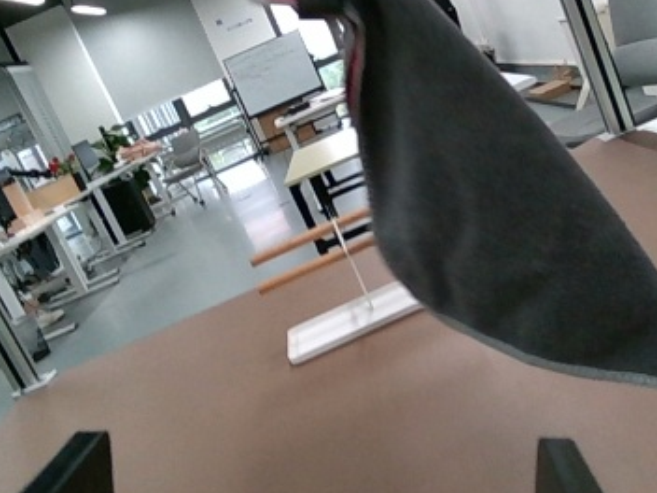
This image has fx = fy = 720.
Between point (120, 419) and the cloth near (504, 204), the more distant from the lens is point (120, 419).
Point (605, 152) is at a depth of 1197 millimeters.
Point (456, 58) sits 289 millimeters from the camera.
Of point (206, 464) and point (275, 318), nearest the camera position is point (206, 464).
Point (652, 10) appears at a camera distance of 2684 millimeters.
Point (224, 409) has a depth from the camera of 890 millimeters.
